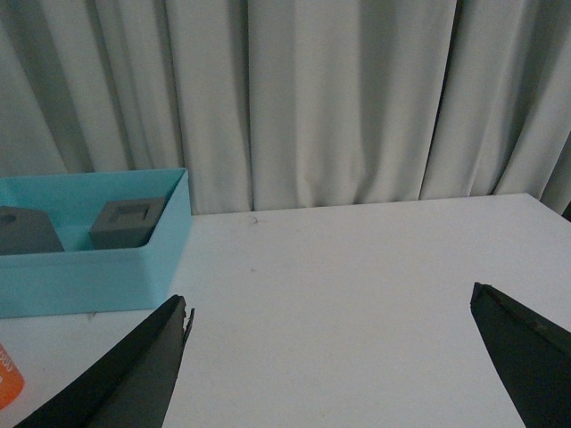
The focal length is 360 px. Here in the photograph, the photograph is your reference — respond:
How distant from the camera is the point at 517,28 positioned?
533 mm

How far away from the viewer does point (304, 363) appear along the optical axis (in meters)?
0.389

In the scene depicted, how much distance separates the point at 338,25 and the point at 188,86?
0.789 feet

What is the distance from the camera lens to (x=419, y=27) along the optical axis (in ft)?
1.683

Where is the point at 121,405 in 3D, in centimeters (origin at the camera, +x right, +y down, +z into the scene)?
(-3.2, 3.6, 6.8)

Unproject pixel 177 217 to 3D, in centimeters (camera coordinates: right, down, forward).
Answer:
(-16.3, -0.2, 53.8)

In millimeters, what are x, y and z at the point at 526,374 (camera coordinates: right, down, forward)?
(55, 36, 81)

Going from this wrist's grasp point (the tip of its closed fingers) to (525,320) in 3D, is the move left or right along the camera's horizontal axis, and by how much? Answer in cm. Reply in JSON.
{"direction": "right", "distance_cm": 4.7}

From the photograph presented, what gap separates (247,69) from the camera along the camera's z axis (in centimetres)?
55.4

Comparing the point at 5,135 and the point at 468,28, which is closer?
the point at 468,28

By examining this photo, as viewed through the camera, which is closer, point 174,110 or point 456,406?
point 456,406

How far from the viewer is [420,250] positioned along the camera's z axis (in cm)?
55.8

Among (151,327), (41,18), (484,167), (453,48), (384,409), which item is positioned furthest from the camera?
(484,167)

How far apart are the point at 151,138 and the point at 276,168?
0.697ft

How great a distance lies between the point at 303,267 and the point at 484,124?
39.7 cm

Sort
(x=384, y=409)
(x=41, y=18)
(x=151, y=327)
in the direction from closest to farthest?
(x=151, y=327) < (x=384, y=409) < (x=41, y=18)

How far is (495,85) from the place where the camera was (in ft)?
1.855

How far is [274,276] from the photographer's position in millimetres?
515

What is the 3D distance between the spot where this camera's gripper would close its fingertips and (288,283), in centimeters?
40.7

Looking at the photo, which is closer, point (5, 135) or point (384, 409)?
point (384, 409)

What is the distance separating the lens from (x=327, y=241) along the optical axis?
58.7cm

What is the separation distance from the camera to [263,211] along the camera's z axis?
676 millimetres

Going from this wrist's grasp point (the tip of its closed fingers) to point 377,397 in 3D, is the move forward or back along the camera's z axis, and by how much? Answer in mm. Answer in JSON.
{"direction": "forward", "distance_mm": 252}

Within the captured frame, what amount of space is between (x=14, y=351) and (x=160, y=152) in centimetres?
33.9

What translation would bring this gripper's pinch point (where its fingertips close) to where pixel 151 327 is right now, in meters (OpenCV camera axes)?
(-0.039, 0.003, -0.017)

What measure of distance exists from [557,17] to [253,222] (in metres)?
0.568

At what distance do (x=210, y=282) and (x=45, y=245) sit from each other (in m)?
0.255
